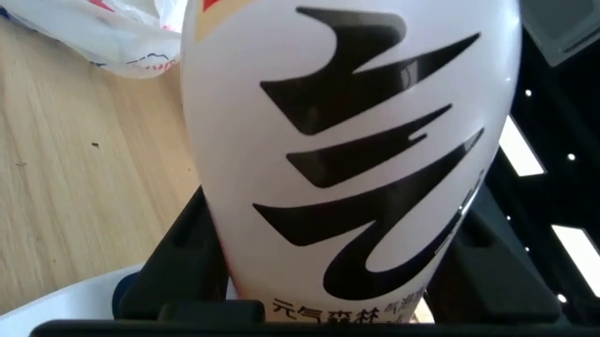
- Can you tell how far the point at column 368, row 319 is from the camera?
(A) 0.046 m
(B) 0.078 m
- B
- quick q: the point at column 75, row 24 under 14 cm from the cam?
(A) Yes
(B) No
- B
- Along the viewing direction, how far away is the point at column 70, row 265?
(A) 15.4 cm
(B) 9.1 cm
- A
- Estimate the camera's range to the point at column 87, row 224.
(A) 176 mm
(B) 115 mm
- A
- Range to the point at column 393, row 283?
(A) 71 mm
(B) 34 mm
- A
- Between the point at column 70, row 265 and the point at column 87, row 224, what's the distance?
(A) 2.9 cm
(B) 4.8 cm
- A
